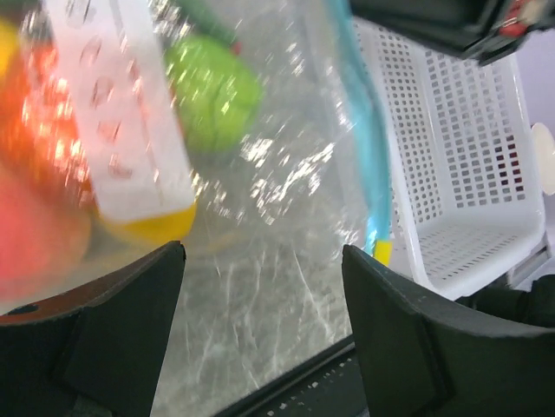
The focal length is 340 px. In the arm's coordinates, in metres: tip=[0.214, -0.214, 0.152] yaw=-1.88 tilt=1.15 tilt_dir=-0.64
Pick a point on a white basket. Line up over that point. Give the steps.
White basket: pixel (469, 219)
Where the gripper would land: (165, 256)
Offset right in the image ≈ 0.383 m
Offset up in the image ≈ 0.056 m
Image right, in the arm's axes = (cos(yaw), sin(yaw)) = (cos(-1.88), sin(-1.88)) = (-0.304, -0.953)
Image up, in the arm's axes = (-sin(yaw), cos(yaw)) = (0.953, -0.304)
Move = offset right * image right + offset up * image up = 0.383 * (-0.304, -0.953) + 0.056 * (0.953, -0.304) = (-0.063, -0.382) m
Goal = tip + move = (0.214, -0.214) + (-0.063, -0.382) = (0.151, -0.596) m
Length of the move = sqrt((-0.063)^2 + (-0.382)^2) = 0.387 m
Lined up already (within 0.02 m)? 0.387 >= 0.02, so no
